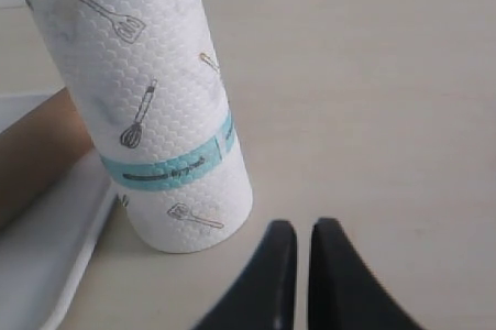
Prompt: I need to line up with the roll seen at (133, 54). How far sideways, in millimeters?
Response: Roughly 80 millimeters left.

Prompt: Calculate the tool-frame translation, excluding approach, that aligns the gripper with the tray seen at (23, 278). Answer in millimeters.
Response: In the gripper's own frame, pointing the fingers straight at the tray seen at (23, 278) calls for a shift of 173 millimeters left and 143 millimeters down.

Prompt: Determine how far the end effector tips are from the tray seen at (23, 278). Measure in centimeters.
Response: The fingertips are 29.0 centimeters from the tray seen at (23, 278).

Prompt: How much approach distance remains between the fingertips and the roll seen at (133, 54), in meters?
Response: 0.151 meters along the approach axis.

